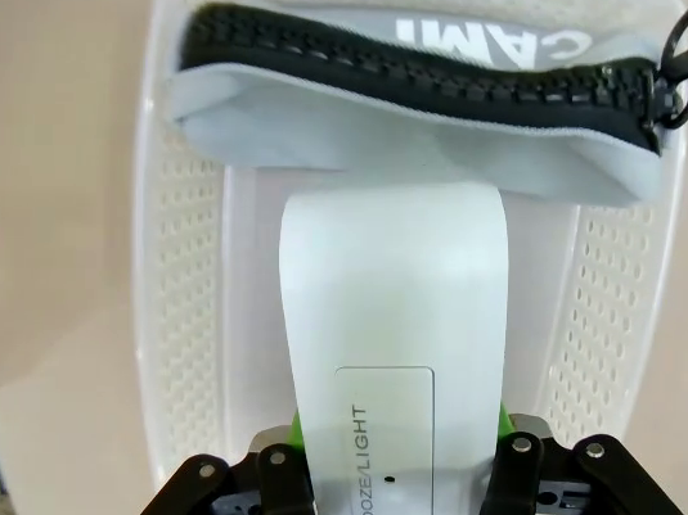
### Find the depth of point 68,274. I need it in centimetres.
26.4 centimetres

### Next: point 19,149 or point 599,131, which is closer to the camera?
Point 599,131

### quick q: point 30,511 under 10 centimetres from the cam?
No

### What distance is point 80,296 from the camera at (centimetres)?
26.6 centimetres

